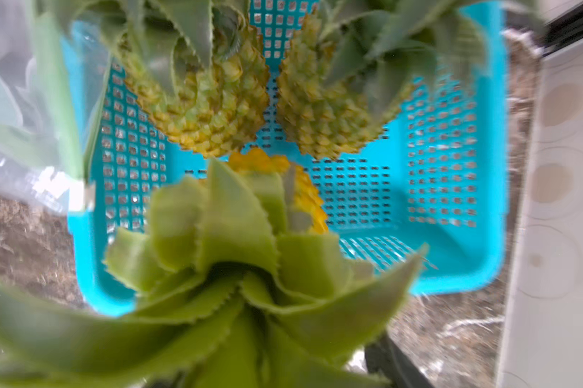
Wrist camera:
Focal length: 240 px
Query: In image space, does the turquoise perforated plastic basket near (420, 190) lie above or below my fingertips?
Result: above
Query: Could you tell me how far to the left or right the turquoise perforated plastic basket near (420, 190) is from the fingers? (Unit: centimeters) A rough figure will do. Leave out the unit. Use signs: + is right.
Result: 16
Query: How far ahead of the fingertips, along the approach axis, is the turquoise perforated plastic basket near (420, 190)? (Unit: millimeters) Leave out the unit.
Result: 206
